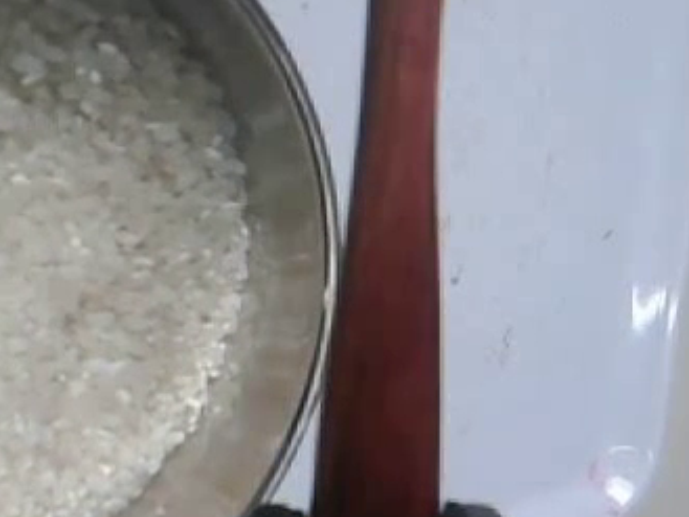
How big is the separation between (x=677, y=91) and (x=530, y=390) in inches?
4.20

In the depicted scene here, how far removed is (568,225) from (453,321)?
0.166 ft

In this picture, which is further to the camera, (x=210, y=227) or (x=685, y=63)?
(x=685, y=63)

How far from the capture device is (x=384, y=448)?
10.6 centimetres

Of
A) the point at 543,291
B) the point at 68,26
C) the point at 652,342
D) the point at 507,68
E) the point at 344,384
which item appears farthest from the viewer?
the point at 652,342

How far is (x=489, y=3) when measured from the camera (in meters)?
0.276

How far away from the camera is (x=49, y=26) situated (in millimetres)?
171

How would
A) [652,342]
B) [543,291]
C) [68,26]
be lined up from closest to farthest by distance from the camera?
[68,26] → [543,291] → [652,342]

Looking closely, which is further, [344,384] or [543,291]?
[543,291]

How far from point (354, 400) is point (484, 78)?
0.189 meters

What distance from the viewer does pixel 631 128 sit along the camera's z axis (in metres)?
0.321

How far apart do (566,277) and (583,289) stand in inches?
0.40

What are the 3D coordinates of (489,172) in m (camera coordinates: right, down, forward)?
(0.041, -0.024, 0.290)

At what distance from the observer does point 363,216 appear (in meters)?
0.108

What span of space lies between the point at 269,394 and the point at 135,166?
48 mm

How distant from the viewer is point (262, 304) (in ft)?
0.646

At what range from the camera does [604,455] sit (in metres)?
0.351

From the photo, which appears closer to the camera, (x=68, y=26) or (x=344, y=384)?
(x=344, y=384)

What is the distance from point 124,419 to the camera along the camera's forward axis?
19.4cm

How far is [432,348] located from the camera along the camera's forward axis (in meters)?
0.110

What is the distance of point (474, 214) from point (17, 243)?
0.472 ft

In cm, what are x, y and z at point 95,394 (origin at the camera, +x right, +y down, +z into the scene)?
(-4.6, 2.5, 19.1)

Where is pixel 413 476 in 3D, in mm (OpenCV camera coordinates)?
(7, 23, 107)
